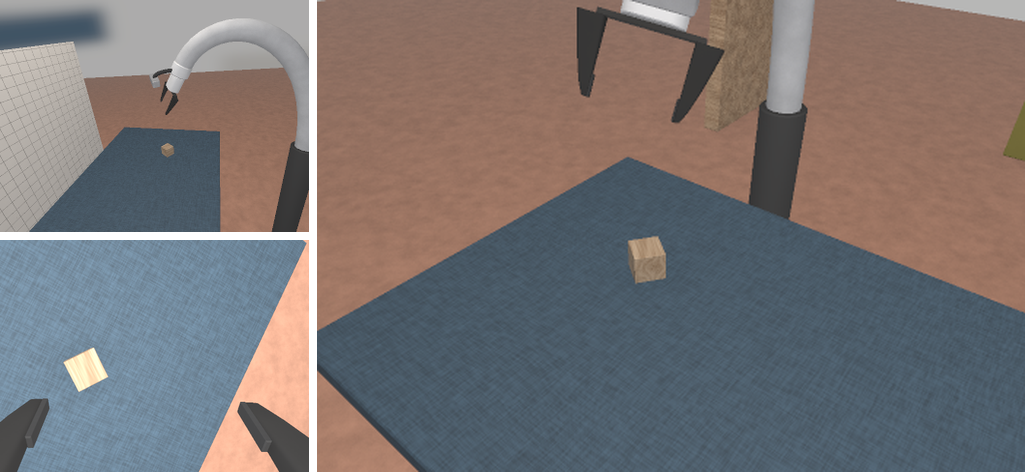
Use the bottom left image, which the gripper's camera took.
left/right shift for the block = Left: 5 cm
